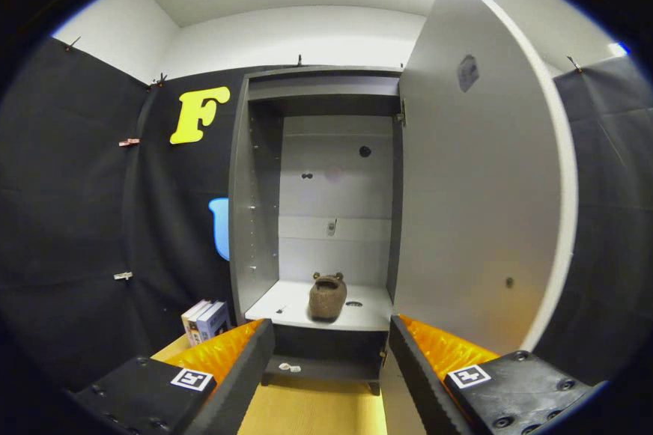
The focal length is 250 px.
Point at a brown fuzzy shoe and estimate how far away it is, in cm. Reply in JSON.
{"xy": [326, 297], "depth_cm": 50.1}
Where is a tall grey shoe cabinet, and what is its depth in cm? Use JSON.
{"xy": [257, 185], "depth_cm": 57.8}
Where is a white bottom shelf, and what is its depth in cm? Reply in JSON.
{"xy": [290, 308], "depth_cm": 54.9}
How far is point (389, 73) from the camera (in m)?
0.447
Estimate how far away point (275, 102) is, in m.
0.531
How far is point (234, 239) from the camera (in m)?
0.472
